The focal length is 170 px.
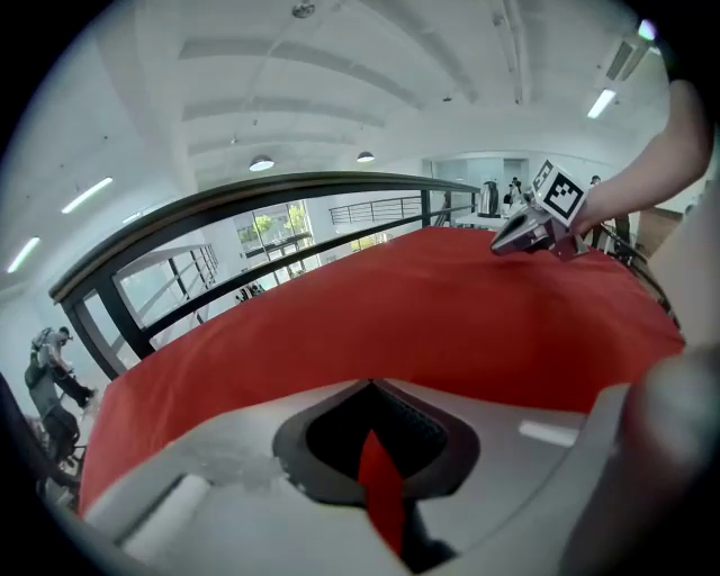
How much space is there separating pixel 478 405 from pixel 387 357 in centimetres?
11.1

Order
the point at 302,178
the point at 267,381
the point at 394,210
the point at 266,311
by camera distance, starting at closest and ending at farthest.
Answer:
the point at 267,381 < the point at 266,311 < the point at 302,178 < the point at 394,210

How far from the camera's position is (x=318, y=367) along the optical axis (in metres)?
0.17

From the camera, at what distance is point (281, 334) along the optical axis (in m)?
0.22

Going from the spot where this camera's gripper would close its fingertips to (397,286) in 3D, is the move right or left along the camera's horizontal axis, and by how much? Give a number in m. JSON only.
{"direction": "right", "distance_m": 0.048}

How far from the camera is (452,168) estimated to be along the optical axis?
4865 millimetres

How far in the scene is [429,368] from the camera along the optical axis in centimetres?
14.6

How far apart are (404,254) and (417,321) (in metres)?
0.28

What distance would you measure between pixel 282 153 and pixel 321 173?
6.00 meters

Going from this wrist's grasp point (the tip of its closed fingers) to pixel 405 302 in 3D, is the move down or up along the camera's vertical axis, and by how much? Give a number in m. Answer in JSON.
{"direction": "up", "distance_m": 0.042}

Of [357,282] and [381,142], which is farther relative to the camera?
[381,142]

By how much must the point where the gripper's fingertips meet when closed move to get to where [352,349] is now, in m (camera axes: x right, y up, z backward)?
(-0.023, -0.008, -0.073)

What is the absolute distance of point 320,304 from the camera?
27.6cm

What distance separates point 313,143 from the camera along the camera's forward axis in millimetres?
4163

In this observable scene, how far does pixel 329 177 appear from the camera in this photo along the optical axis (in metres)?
0.48

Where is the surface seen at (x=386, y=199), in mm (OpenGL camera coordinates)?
(743, 3457, -5714)

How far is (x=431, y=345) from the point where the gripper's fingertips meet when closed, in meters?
0.09

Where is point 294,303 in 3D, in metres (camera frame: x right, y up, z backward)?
(-0.129, -0.016, -0.291)

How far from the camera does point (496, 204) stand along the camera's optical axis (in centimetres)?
79.0

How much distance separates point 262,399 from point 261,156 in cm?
425.4

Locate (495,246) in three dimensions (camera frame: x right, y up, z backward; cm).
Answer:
(24.6, 9.0, -27.2)

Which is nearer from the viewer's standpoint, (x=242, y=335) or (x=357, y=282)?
(x=242, y=335)

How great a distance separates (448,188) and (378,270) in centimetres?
126.2

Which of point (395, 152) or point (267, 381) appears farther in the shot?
point (395, 152)

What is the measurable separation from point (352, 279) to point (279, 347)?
0.640 feet

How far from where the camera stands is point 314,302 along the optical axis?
0.29m

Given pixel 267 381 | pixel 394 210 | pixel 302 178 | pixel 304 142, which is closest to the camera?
pixel 267 381
